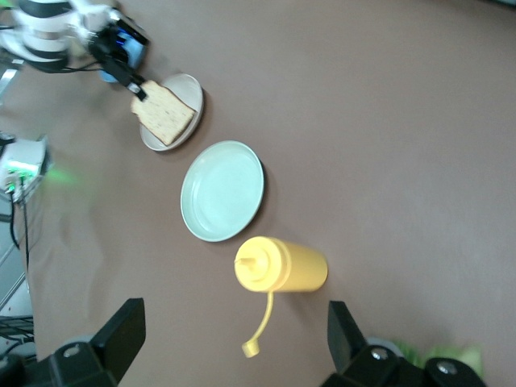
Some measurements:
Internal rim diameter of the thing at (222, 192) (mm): 186
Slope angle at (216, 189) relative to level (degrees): 2
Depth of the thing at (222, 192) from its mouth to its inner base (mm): 17
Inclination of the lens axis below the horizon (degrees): 54
